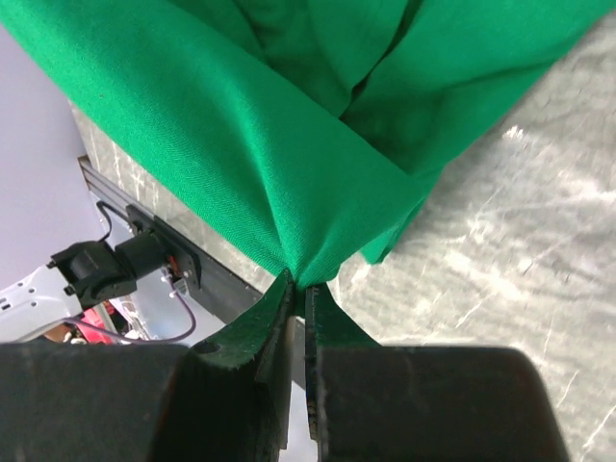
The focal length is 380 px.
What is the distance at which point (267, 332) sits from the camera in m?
0.083

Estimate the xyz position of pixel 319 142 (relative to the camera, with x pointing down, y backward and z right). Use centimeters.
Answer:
(-3.8, -16.6, 0.2)

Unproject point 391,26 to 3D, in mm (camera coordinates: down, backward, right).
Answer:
(-103, -190, 38)

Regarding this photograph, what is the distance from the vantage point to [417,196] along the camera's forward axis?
0.566 feet

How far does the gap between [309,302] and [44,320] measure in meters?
0.518

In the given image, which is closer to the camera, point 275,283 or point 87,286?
point 275,283

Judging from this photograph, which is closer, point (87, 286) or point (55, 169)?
point (87, 286)

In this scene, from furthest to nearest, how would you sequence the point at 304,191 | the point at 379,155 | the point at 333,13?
the point at 333,13
the point at 379,155
the point at 304,191

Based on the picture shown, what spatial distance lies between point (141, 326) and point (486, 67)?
1.088m

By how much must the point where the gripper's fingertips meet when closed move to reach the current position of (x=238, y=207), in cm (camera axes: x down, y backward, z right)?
(-2.8, -0.9, -2.7)

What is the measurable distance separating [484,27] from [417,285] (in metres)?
0.175

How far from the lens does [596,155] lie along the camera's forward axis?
0.170m

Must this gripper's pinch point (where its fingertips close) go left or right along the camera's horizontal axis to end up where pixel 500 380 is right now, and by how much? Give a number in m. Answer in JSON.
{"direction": "right", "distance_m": 0.021}

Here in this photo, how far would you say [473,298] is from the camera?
0.252m

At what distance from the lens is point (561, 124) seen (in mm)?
173

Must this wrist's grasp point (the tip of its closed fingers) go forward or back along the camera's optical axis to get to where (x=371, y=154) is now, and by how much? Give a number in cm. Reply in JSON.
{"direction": "forward", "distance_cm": 2.4}

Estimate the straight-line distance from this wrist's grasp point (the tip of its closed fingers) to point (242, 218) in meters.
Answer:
0.035

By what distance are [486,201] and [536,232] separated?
0.031 metres

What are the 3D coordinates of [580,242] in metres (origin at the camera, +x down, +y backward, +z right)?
(0.006, -0.190, 0.135)

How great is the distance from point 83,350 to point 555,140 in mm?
204

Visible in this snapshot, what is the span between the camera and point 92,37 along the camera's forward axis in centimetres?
17.5

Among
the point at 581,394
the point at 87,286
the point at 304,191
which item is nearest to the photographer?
the point at 304,191

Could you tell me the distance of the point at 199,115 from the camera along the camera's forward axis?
0.549ft

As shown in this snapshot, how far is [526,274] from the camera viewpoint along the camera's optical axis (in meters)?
0.218

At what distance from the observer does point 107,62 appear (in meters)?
0.173

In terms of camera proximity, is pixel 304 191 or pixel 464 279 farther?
pixel 464 279
